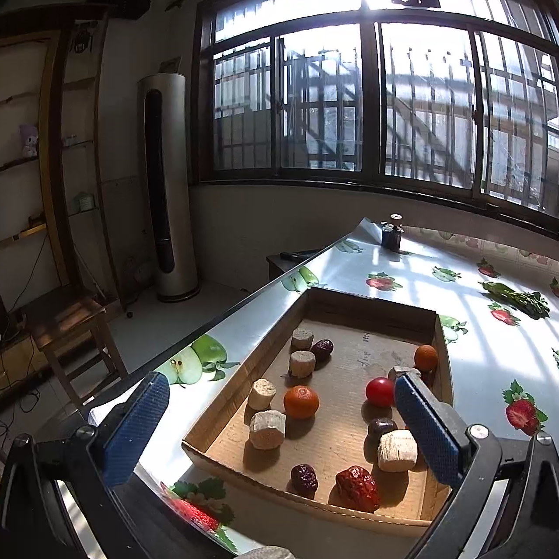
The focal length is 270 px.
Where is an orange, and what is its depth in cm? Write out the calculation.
Pixel: (301, 401)
Edge pixels: (283, 402), (319, 402)
Apparent size = 319 − 283 = 36 px
Physical size ≈ 3.3 cm
Depth = focal length × physical size ÷ apparent size = 270 × 3.3 ÷ 36 = 24.8 cm
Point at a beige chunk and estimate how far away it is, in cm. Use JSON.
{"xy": [398, 447], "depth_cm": 17.2}
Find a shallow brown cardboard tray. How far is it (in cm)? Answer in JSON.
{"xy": [374, 334], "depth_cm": 35.7}
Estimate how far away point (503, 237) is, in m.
0.99
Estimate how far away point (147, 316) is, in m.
1.78
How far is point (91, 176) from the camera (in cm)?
133.6
